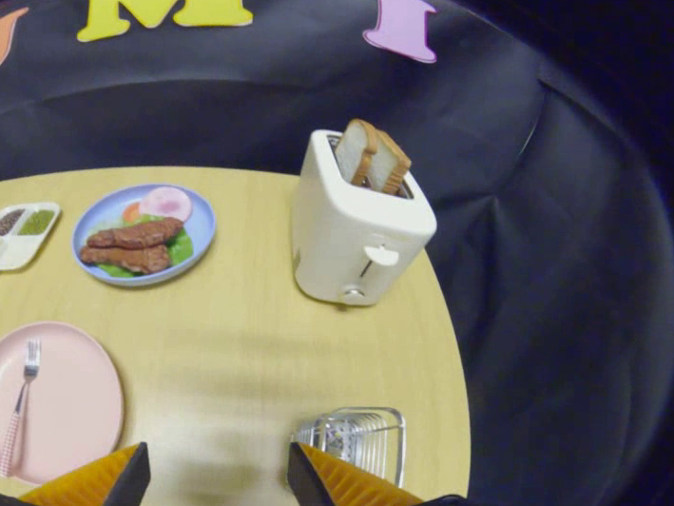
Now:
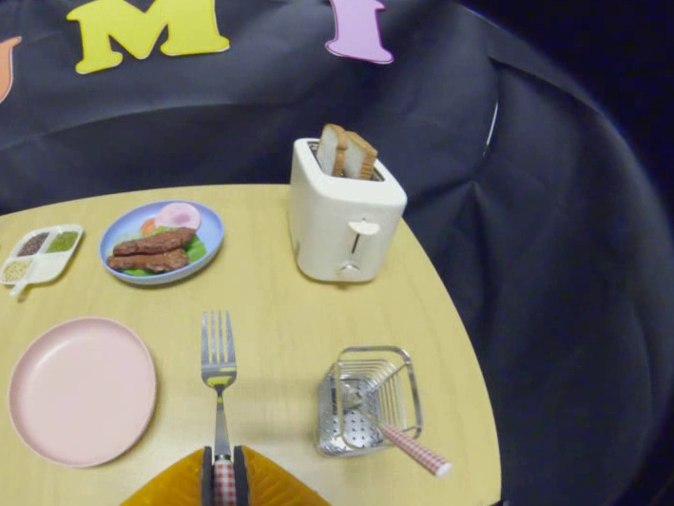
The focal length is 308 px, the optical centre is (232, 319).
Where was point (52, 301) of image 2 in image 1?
[19, 293]
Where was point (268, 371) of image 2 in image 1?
[247, 400]
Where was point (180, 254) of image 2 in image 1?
[161, 253]
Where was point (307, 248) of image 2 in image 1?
[309, 262]
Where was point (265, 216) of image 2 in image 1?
[265, 211]
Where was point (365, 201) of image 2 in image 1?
[388, 224]
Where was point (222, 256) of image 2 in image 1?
[210, 257]
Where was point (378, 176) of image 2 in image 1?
[406, 191]
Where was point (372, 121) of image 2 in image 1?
[400, 117]
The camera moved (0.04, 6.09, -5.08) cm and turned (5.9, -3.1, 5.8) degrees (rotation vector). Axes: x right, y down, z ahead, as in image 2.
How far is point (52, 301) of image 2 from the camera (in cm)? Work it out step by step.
In image 1: (19, 293)
Lens distortion: too large to triangulate
Depth ≈ 43.4 cm
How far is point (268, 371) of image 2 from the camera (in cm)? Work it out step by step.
In image 1: (247, 400)
Lens distortion: too large to triangulate
Depth ≈ 35.9 cm
